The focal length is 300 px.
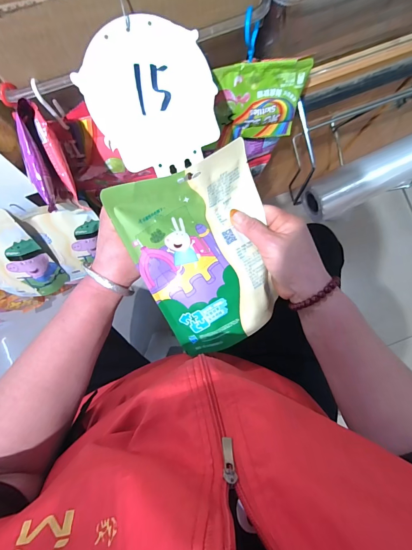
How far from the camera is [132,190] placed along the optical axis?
0.921 ft

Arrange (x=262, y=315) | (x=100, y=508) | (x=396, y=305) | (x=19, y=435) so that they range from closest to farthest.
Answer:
(x=100, y=508) → (x=19, y=435) → (x=262, y=315) → (x=396, y=305)

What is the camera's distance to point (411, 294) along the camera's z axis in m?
1.031

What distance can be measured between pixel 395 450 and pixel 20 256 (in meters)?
0.547

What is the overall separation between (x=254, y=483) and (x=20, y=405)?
22.7 cm

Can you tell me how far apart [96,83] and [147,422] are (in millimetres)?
285

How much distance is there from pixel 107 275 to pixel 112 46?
206 millimetres

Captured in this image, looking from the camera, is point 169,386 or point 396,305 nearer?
point 169,386

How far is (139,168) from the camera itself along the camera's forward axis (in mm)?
283

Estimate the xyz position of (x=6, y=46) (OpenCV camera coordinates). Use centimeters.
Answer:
(-17.3, -19.8, 26.0)

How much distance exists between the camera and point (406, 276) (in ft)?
3.416

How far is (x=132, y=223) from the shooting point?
294mm

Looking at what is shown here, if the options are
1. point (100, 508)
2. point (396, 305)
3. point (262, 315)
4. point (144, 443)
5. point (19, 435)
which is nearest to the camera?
point (100, 508)

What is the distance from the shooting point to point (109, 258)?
30.9 centimetres

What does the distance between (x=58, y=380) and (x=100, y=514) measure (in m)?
0.173

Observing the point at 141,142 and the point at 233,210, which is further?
the point at 233,210

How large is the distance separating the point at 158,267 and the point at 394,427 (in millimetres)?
280

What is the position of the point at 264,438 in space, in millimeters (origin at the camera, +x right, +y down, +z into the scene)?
(38, 106, 195)

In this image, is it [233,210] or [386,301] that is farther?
[386,301]

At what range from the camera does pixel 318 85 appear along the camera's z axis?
1.456 ft

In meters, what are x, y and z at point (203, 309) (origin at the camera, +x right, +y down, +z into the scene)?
(-0.003, 0.038, 0.323)

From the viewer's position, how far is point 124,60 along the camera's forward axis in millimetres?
262

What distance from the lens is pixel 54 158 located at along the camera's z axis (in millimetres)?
283
